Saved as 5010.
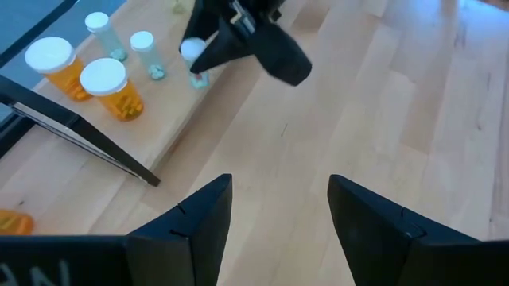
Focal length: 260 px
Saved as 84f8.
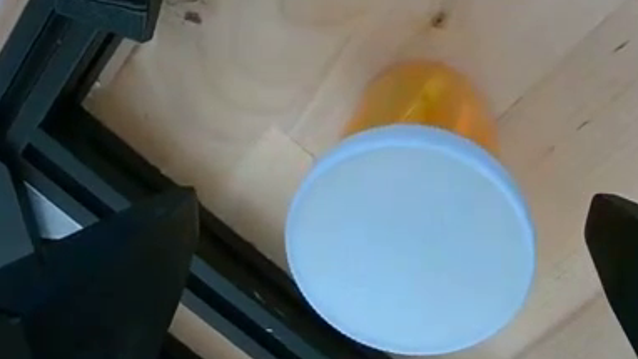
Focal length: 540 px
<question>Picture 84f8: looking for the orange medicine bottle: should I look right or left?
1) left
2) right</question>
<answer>2) right</answer>
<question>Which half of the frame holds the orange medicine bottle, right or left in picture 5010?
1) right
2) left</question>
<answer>2) left</answer>
